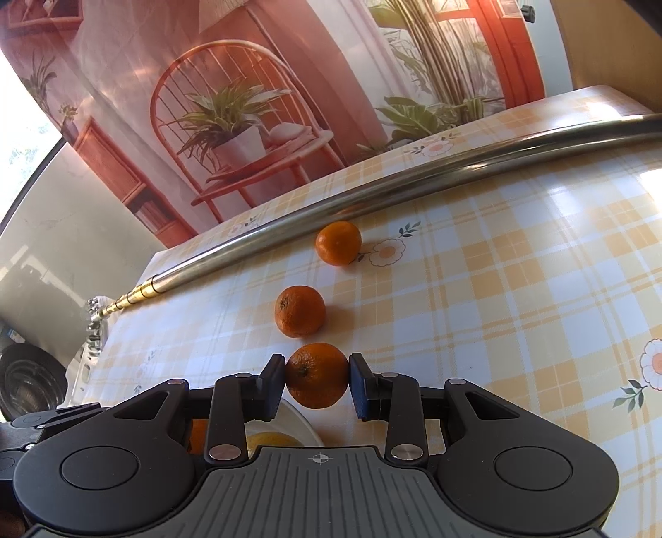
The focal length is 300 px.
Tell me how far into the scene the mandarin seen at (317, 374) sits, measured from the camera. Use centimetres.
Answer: 12.8 cm
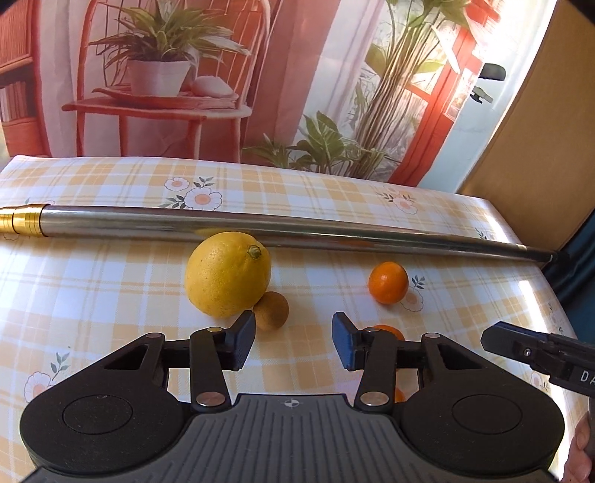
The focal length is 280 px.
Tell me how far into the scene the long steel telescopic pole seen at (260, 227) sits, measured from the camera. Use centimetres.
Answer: 23.1 cm
